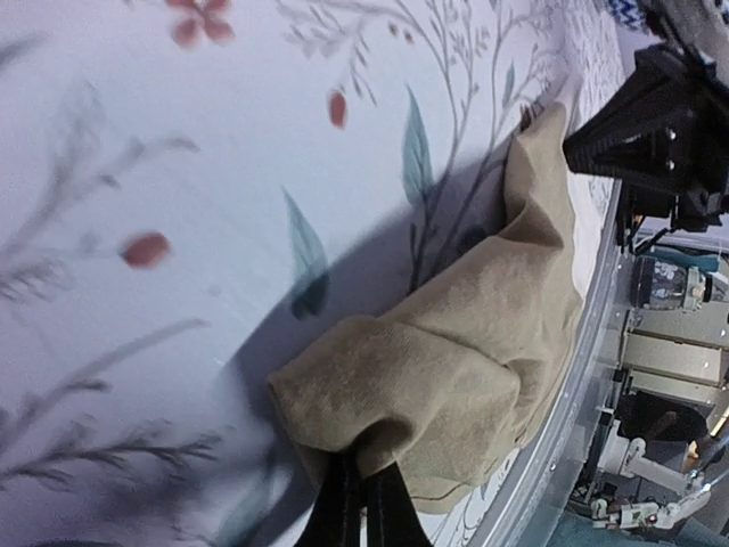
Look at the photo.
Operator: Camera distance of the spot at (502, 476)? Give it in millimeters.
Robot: Depth: 205mm.
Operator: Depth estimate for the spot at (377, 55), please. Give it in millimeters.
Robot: About 86mm.
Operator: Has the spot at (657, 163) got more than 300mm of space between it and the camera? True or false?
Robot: false
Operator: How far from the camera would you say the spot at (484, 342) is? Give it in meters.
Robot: Depth: 0.111m.
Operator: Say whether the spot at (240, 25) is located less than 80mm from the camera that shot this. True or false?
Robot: true
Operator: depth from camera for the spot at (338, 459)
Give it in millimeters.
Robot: The camera is 83mm from the spot at (338, 459).
